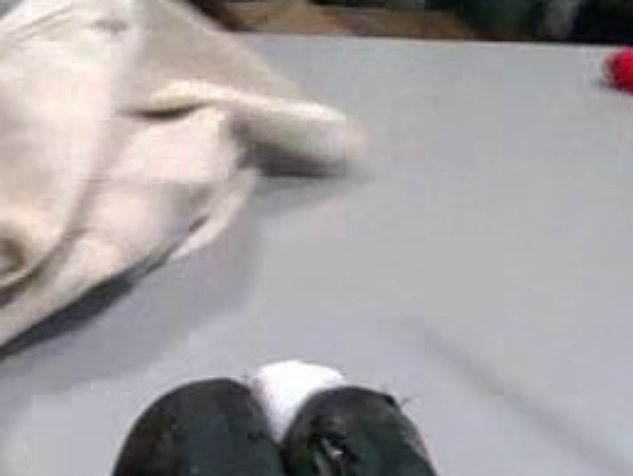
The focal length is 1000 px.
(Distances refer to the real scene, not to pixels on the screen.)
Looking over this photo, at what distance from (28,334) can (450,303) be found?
18.9cm

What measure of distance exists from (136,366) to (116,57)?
16.4 cm

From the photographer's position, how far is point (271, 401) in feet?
0.307

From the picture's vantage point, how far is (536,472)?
0.350 metres

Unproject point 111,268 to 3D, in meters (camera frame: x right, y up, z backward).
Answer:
(-0.077, -0.012, -0.374)

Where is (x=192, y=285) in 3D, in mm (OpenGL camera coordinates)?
(-55, -22, -443)

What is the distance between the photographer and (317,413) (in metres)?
0.087

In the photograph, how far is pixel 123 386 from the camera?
361mm

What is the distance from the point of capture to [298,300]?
1.456 feet

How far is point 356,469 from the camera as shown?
7.7 cm

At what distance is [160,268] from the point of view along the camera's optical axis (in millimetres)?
453

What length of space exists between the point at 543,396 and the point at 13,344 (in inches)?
8.12

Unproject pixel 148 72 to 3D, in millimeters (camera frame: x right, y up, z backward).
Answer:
(-84, 81, -503)

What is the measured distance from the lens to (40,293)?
0.356 m

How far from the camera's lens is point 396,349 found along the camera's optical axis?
41.5cm

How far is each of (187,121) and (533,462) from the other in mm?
232
